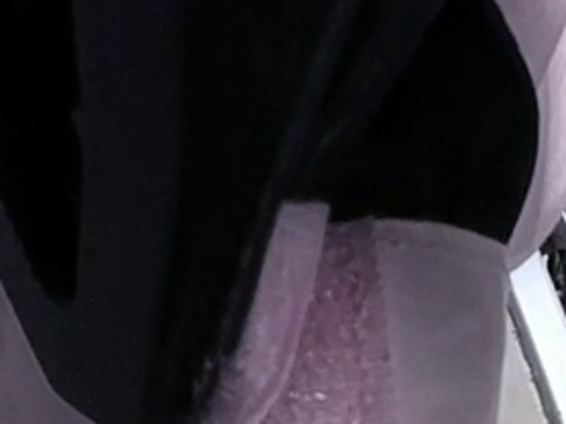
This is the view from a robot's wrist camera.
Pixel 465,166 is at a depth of 6 cm.
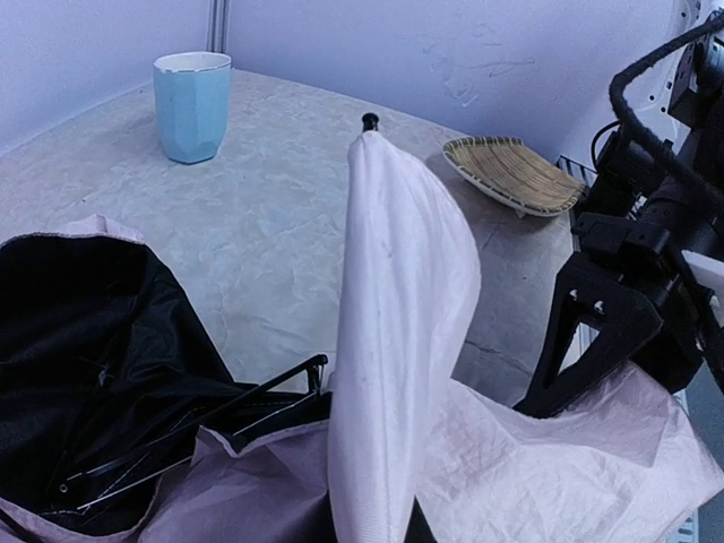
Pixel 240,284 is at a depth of 29 cm.
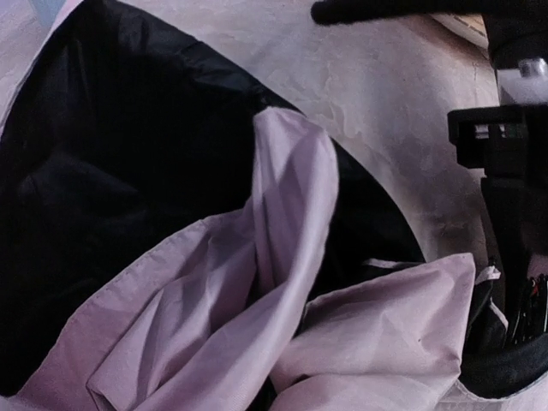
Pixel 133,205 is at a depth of 12 cm.
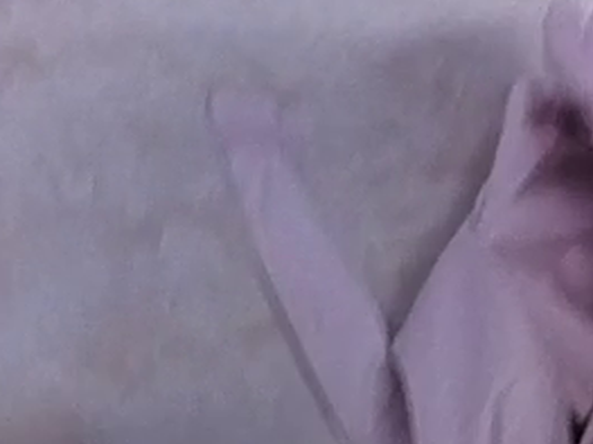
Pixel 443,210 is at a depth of 34 cm.
